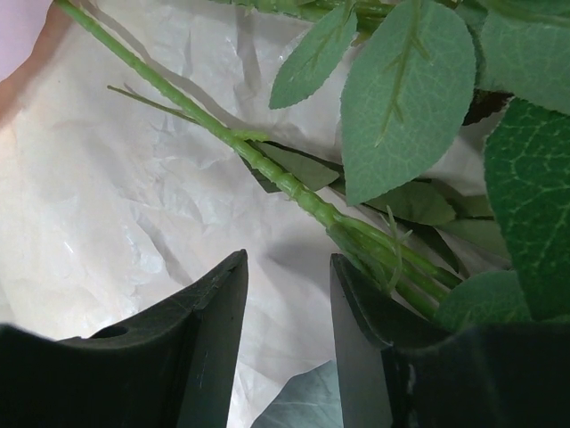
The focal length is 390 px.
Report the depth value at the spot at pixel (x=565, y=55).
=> Approximately 60 millimetres.
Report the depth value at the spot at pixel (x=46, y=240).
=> Approximately 230 millimetres.
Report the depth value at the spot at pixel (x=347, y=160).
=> Approximately 89 millimetres.
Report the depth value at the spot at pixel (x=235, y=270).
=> Approximately 123 millimetres.
